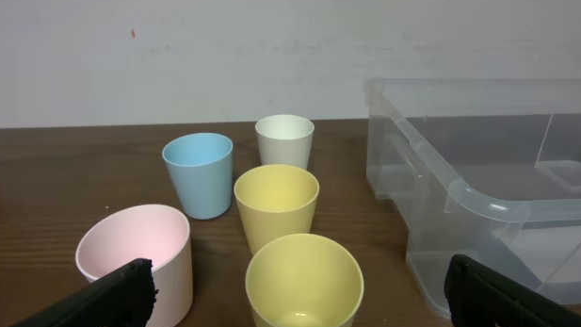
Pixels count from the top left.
Prompt: camera-to-point x=240, y=23 minus camera-to-point x=445, y=235?
A: 0.281 m
B: 0.418 m
Response: A

Prompt: Point x=289, y=20 — depth?
A: 0.756 m
B: 0.512 m
C: 0.234 m
D: 0.346 m
Response: B

Prompt: Point x=214, y=138 is how far from the camera?
A: 0.780 m
B: 0.360 m
C: 1.690 m
Response: B

Prompt: For this image, determine the depth of point x=554, y=29.
A: 0.554 m
B: 0.366 m
C: 0.241 m
Response: A

